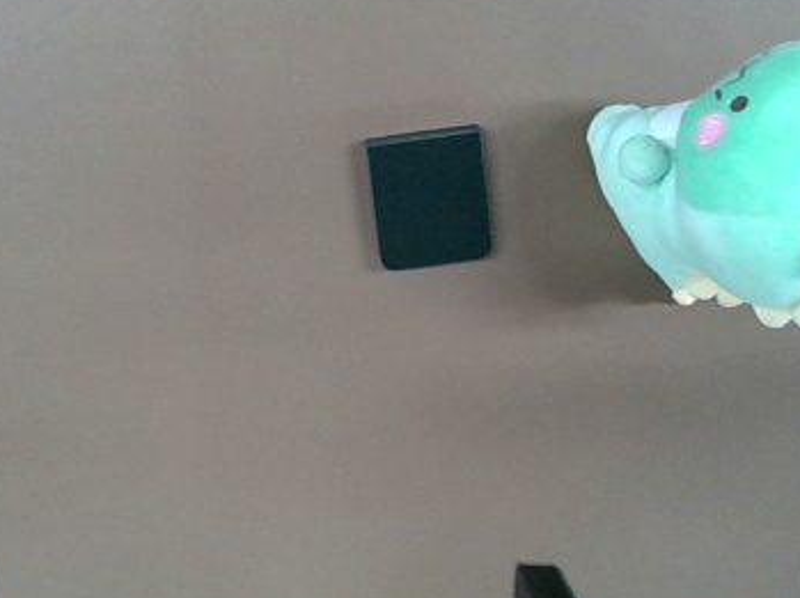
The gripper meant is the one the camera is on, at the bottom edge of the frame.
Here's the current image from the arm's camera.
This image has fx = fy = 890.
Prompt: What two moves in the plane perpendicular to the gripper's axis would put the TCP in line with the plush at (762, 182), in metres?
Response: Aligning the claw with the plush at (762, 182) in the gripper's frame takes 0.211m right and 0.068m up.

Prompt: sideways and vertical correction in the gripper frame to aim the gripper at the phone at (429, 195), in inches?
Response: To center the phone at (429, 195) on the tool axis, the gripper moves 3.3in right and 2.2in up.

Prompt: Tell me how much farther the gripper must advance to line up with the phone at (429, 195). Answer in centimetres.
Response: Roughly 40.9cm ahead of the tips.

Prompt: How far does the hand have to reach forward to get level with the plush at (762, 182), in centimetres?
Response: Around 23.8cm forward.

